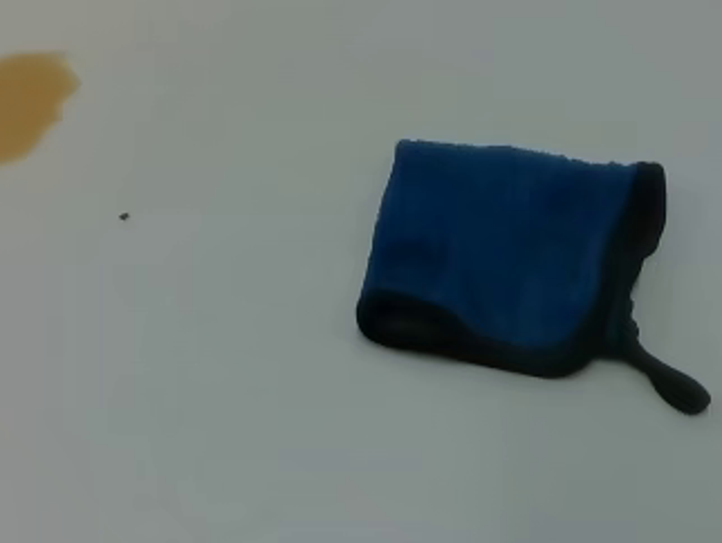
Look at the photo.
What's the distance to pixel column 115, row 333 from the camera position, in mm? The depth is 558 mm.
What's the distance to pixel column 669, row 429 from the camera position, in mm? The depth is 524 mm.
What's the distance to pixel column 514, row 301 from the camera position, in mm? The depth is 548 mm.
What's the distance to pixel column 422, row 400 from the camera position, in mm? The depth is 536 mm.
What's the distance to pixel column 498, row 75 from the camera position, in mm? The depth is 638 mm.
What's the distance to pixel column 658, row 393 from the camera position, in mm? The depth is 534 mm.
